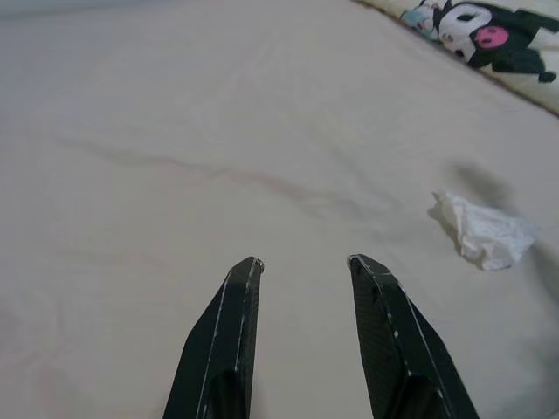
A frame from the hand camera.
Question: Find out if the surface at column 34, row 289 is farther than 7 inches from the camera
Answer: Yes.

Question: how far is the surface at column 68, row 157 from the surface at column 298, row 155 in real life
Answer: 9.6 inches.

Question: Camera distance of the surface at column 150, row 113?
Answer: 17.3 inches.

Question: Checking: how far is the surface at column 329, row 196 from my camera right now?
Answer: 13.5 inches.

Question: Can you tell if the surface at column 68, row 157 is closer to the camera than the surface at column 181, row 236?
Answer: No.

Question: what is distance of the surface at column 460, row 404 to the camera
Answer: 2.4 inches.

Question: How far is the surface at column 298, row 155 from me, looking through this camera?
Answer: 15.1 inches.

